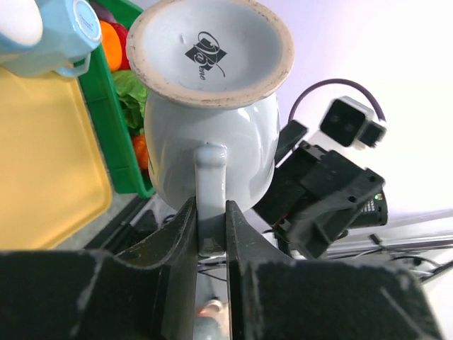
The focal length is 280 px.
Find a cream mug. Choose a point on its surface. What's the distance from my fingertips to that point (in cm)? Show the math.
Where the fingertips would meet: pixel (214, 204), depth ≈ 14.9 cm
Cream mug: pixel (213, 67), depth ≈ 11.8 cm
Ahead = object depth - fingertip depth = 11.8 - 14.9 = -3.1 cm
Right of the fingertips ≈ 0.1 cm
Down from the fingertips ≈ -6.2 cm
Total distance = √(ahead² + right² + down²) = √((-3.1)² + 0.1² + (-6.2)²) = 6.9 cm
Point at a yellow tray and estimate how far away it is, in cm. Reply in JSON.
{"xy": [55, 189], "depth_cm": 37.6}
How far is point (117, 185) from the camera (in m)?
0.508
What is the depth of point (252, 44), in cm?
12.1
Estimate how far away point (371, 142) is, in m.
0.282
